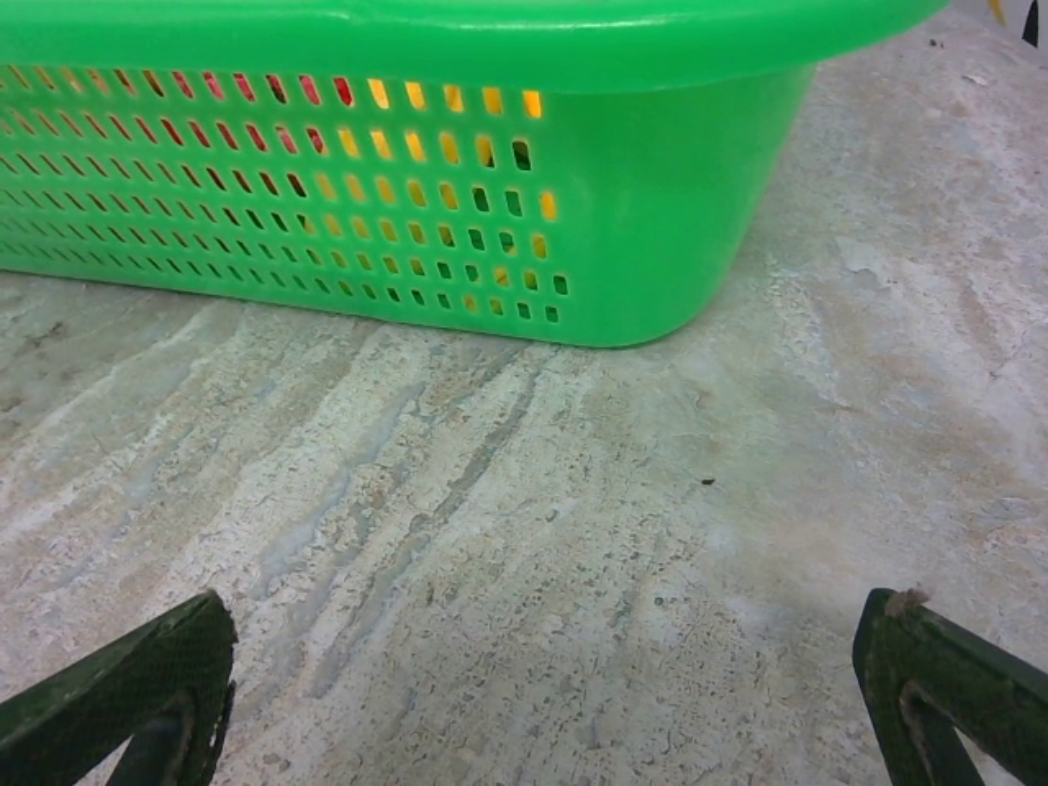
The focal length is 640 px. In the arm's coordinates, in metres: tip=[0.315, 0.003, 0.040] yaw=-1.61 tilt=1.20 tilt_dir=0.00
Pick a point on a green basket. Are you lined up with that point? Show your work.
Green basket: at (511, 167)
Spot straight below the gripper: (559, 699)
Error right in the picture: about -0.004 m
Error up in the picture: about 0.080 m
Picture right, in the arm's axes = (cos(yaw), sin(yaw)) = (cos(-1.61), sin(-1.61)) = (-0.039, -0.999)
Picture up, in the arm's axes = (-sin(yaw), cos(yaw)) = (0.999, -0.039)
Move = error right * picture right + error up * picture up = -0.004 * (-0.039, -0.999) + 0.080 * (0.999, -0.039) = (0.080, 0.001) m
Target = tip + move = (0.315, 0.003) + (0.080, 0.001) = (0.395, 0.004) m
Length of the move = sqrt(0.080^2 + 0.001^2) = 0.080 m
Lined up (within 0.02 m)? 0.080 >= 0.02, so no
